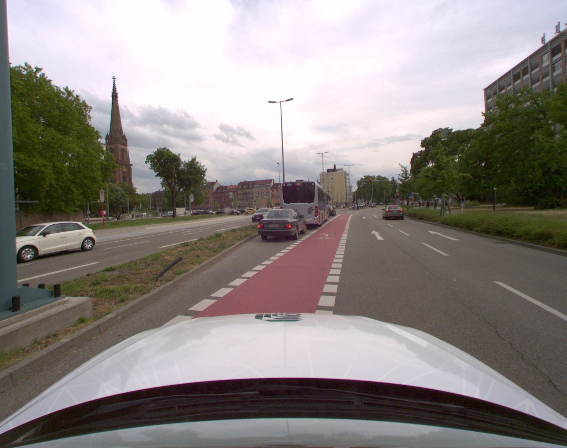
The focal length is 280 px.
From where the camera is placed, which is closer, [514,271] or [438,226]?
[514,271]

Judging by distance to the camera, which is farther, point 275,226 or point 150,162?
point 150,162

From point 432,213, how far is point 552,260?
1787cm

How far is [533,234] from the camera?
1010 cm

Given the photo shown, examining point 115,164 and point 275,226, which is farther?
point 115,164

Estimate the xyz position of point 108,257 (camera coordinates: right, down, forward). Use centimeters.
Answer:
(-634, 118, 1006)

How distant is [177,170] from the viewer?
1717 inches

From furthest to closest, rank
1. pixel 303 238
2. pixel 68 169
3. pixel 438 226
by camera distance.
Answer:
pixel 68 169 > pixel 438 226 > pixel 303 238

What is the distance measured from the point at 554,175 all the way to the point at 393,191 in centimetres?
3034

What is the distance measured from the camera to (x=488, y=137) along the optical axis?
27.6m

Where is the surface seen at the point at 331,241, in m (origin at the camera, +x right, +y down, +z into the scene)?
(2.01, 0.73, 12.28)

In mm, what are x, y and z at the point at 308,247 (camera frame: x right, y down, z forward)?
(874, 842, 10661)

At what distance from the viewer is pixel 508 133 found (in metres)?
27.5

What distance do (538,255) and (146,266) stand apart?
10.7 m

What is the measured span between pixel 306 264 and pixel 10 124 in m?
6.19

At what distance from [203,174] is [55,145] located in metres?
20.4

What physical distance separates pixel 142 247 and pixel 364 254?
954 cm

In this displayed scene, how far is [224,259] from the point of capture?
8555 millimetres

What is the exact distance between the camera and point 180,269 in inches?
249

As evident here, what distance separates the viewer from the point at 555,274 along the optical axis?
20.1 feet

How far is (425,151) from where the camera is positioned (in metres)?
74.6

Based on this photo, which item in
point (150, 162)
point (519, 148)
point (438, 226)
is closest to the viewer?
point (438, 226)

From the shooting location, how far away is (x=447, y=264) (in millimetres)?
7339
